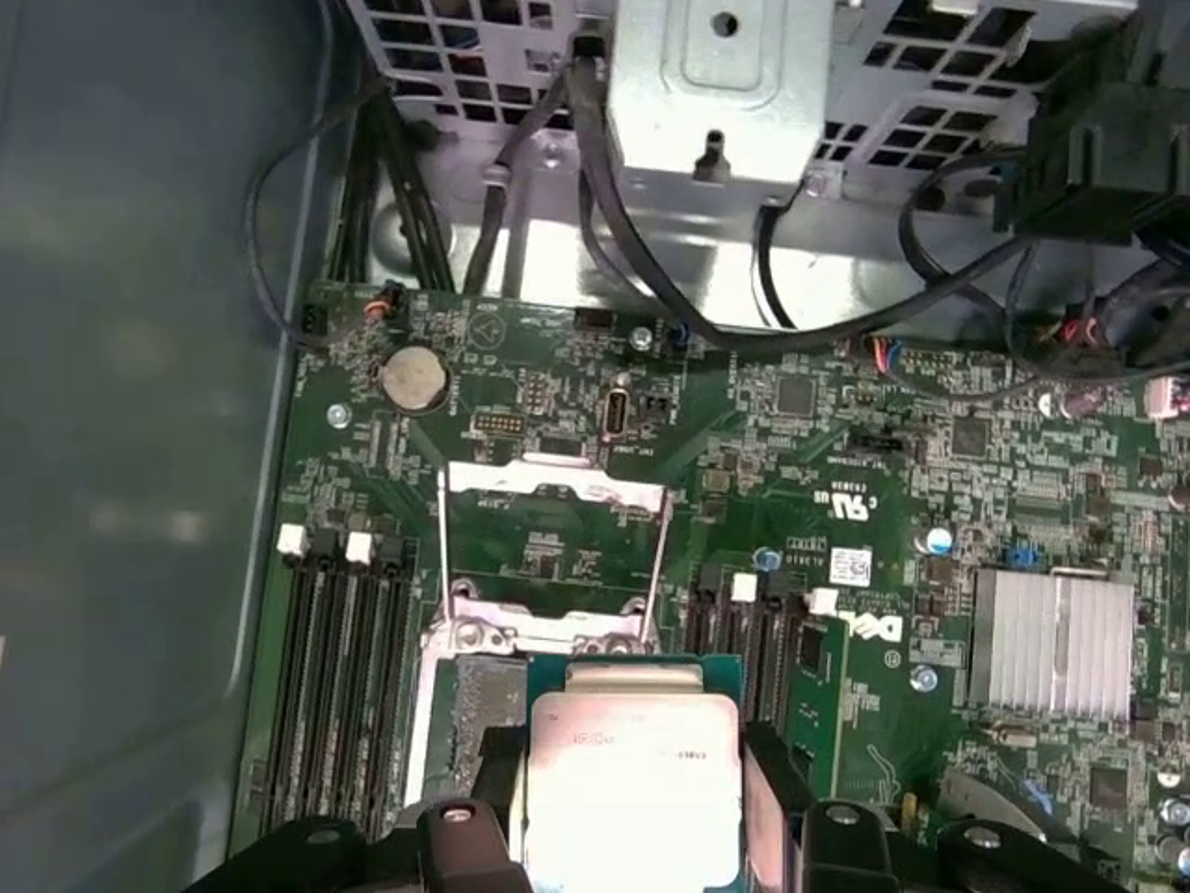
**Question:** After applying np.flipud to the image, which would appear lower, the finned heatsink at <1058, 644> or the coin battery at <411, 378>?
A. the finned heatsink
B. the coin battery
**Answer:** B

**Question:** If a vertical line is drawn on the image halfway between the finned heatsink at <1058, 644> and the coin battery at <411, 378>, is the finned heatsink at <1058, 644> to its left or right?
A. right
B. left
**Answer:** A

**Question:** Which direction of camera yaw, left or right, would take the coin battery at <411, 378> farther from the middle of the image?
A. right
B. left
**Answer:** A

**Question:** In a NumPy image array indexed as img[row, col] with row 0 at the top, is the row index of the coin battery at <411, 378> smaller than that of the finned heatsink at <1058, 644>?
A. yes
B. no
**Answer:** A

